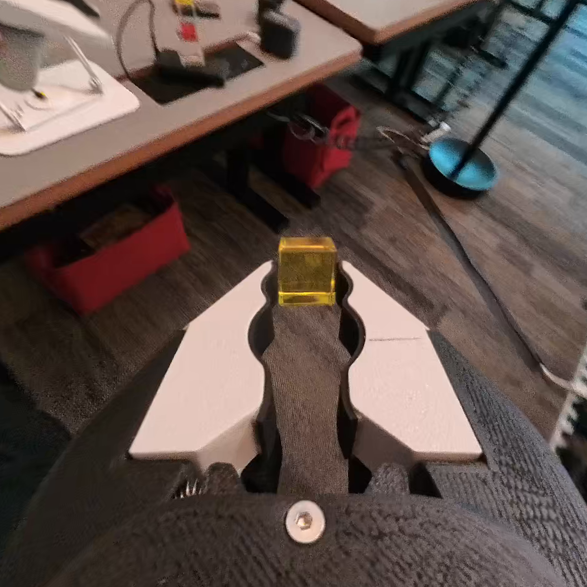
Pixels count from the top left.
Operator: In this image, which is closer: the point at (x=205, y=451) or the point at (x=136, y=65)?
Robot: point at (x=205, y=451)
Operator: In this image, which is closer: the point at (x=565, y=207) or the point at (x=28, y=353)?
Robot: point at (x=28, y=353)
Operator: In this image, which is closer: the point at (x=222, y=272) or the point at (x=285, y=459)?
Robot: point at (x=285, y=459)
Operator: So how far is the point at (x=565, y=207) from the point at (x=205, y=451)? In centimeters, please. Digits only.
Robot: 226.6
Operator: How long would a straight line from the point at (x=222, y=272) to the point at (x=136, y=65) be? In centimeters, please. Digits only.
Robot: 71.3
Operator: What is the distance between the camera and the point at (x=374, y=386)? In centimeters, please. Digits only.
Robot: 7.6
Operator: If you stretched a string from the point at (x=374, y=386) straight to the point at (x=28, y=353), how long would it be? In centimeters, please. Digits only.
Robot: 126.9
